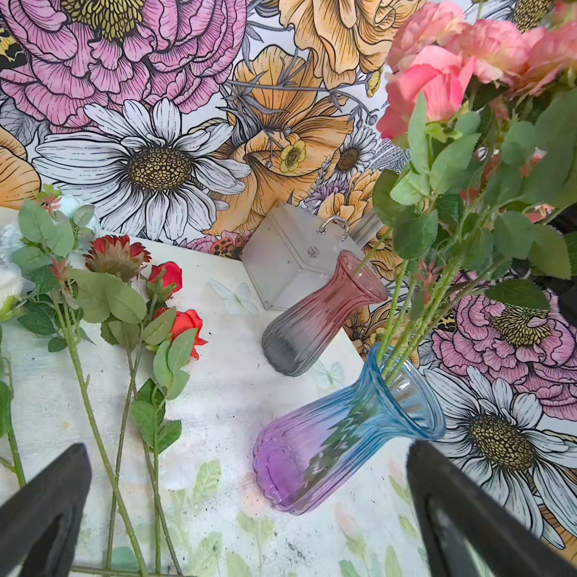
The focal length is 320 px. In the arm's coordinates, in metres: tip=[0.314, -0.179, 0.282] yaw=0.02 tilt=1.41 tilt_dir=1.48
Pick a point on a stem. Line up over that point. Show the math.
Stem: pixel (68, 325)
Where the gripper would land: below the image
Offset right in the image ≈ -0.081 m
Offset up in the image ≈ 0.224 m
Image right, in the arm's axes = (cos(yaw), sin(yaw)) = (cos(0.02), sin(0.02)) = (1.000, 0.020)
Image up, in the arm's axes = (-sin(yaw), cos(yaw)) = (-0.020, 1.000)
Move = offset right × image right + offset up × image up = -0.081 × (1.000, 0.020) + 0.224 × (-0.020, 1.000) = (-0.085, 0.222) m
New position = tip + move = (0.314, -0.179) + (-0.085, 0.222) = (0.229, 0.043) m
Distance to move = √((-0.085)² + 0.222²) = 0.238 m
Lined up already (within 0.02 m)? 0.238 ≥ 0.02, so no
